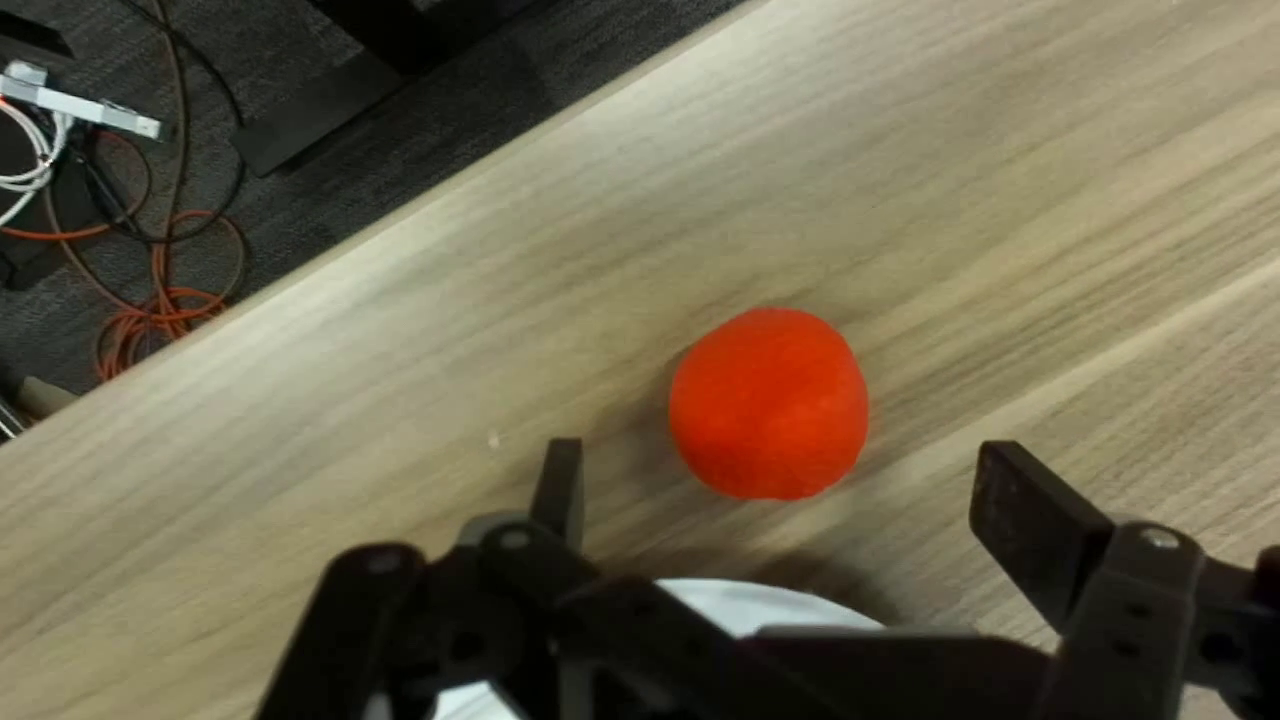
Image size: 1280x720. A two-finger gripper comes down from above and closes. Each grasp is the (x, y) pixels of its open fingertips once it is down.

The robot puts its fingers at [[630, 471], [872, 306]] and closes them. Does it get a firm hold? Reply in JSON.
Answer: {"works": true}

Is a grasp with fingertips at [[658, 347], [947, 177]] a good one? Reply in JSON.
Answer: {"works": false, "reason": "slips"}

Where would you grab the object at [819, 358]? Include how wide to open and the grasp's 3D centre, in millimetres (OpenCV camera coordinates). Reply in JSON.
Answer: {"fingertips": [[653, 492], [856, 291]], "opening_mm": 67, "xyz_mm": [26, 7, 173]}

